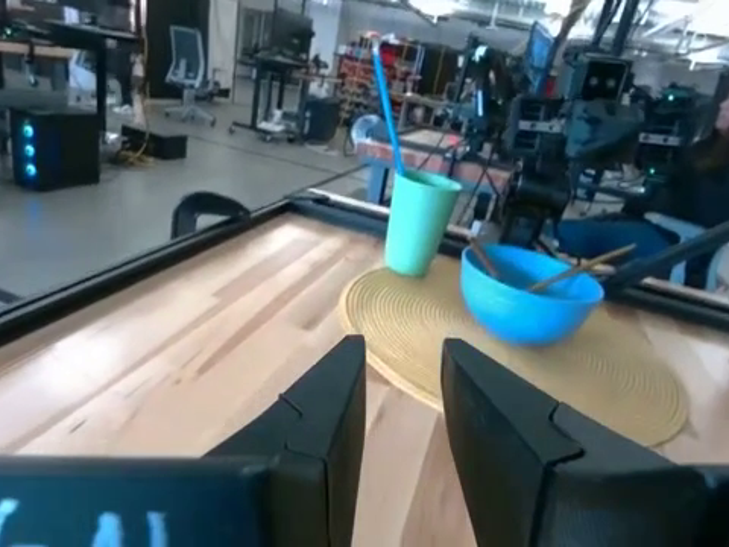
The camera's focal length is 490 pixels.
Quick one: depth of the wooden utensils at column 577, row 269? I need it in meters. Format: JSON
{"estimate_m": 0.564}
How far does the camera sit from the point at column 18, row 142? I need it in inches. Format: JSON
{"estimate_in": 129.3}
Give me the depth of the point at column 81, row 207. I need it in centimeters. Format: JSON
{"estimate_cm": 321.7}
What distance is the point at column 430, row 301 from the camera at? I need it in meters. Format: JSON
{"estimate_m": 0.590}
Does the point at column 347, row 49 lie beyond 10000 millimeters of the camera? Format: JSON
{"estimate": false}
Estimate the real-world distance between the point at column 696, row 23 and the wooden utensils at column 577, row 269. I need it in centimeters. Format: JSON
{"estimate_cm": 425.7}
